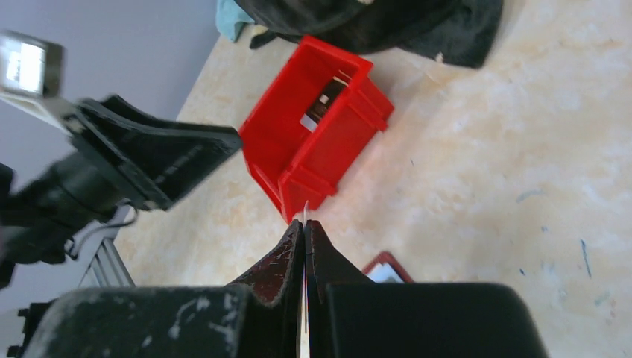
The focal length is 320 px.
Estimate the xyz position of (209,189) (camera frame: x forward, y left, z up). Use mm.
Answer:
(532, 176, -14)

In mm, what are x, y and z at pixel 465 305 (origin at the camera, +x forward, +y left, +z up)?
(32, -15, -13)

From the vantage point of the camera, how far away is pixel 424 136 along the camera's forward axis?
0.321m

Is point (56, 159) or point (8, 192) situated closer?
point (8, 192)

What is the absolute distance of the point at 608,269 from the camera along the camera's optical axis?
0.205 m

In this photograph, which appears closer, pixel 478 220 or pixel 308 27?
pixel 478 220

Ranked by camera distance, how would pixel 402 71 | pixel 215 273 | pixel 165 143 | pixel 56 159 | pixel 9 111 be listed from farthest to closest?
pixel 56 159 → pixel 9 111 → pixel 215 273 → pixel 402 71 → pixel 165 143

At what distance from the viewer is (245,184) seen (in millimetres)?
475

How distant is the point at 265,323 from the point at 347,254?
0.292m

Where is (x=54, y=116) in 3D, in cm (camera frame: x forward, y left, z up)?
(23.4, 19.2, 4.7)

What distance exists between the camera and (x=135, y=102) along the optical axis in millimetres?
695

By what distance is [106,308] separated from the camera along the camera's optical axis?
0.032 m

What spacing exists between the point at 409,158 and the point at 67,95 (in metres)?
0.660

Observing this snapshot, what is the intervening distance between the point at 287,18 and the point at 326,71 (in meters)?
0.077

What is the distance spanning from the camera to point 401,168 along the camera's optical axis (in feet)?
1.065

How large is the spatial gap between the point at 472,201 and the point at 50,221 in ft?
1.153

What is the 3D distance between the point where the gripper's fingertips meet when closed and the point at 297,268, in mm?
56

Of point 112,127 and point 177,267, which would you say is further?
point 177,267

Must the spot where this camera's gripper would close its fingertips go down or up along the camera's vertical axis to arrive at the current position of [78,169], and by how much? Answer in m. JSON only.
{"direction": "up", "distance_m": 0.030}

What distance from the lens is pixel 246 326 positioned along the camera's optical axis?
0.036 m

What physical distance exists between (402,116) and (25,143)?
68.7 cm

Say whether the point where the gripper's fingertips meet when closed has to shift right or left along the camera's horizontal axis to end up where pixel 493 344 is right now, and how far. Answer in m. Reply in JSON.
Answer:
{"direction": "right", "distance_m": 0.021}

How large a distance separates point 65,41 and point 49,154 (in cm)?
21.8

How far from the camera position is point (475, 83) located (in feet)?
1.003

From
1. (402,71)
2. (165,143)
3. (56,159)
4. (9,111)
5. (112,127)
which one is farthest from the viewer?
(56,159)

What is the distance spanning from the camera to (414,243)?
0.951 ft

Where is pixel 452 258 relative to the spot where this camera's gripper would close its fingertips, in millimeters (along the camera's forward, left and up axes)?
(117, -117, -43)
